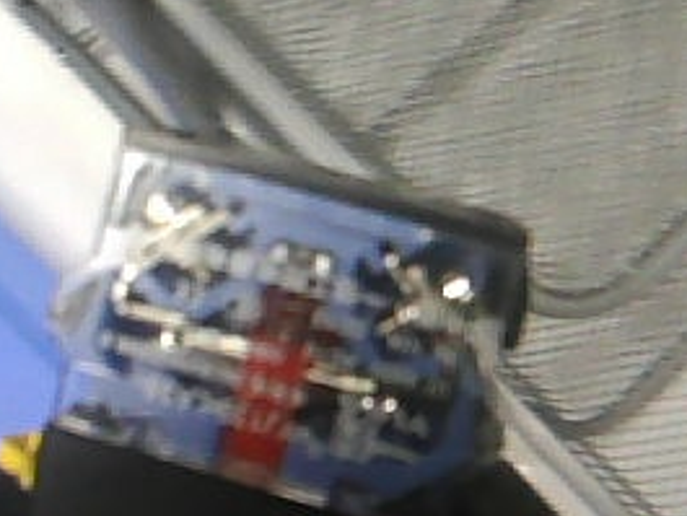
The camera sees the spot at pixel (270, 452) at a depth of 105 mm.
From where the picture was taken, the spot at pixel (672, 268) is about 276 mm away.
Of the spot at pixel (460, 250) and the spot at pixel (84, 112), the more distant from the viewpoint is the spot at pixel (84, 112).
The camera is separated from the spot at pixel (73, 514) by 104 mm.
The distance from the camera to the spot at pixel (454, 509) is 108 mm.
The spot at pixel (462, 379) lies at roughly 108 mm from the camera.
